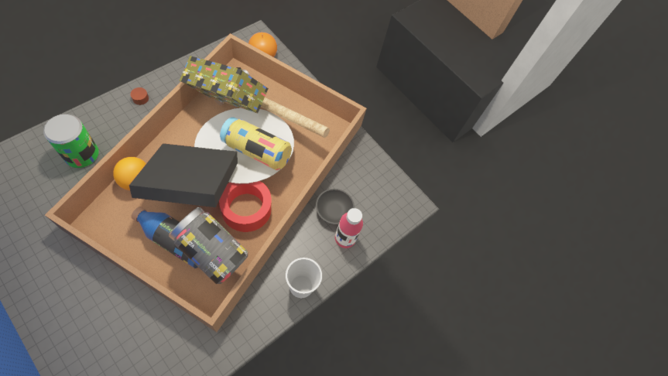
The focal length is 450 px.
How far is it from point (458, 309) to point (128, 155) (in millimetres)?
1446

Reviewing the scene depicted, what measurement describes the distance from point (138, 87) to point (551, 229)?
1864mm

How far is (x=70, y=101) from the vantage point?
2.11m

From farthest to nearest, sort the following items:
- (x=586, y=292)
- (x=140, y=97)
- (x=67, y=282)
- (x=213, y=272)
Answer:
1. (x=586, y=292)
2. (x=140, y=97)
3. (x=67, y=282)
4. (x=213, y=272)

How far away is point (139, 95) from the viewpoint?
1.09 m

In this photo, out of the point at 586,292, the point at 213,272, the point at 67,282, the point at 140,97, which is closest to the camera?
the point at 213,272

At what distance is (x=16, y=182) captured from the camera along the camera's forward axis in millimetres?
980

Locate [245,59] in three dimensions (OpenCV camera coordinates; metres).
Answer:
(-0.231, -0.335, 1.180)

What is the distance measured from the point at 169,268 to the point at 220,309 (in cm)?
17.0

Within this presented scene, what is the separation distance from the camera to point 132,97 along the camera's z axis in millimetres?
1089

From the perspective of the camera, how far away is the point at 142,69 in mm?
2247

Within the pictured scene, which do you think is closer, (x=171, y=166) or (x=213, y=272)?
(x=213, y=272)

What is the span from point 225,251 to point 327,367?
1078mm

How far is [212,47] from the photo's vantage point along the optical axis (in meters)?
1.21

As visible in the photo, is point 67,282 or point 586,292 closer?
point 67,282

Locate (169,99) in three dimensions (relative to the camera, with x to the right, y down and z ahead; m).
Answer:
(-0.378, -0.204, 1.039)

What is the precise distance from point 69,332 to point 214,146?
47.4 cm

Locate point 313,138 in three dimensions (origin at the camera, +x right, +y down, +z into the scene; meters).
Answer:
(-0.050, -0.124, 1.120)

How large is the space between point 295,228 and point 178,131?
1.225 feet

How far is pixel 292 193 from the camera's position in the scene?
104.6 centimetres

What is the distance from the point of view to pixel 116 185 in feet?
3.29

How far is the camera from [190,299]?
0.91 metres
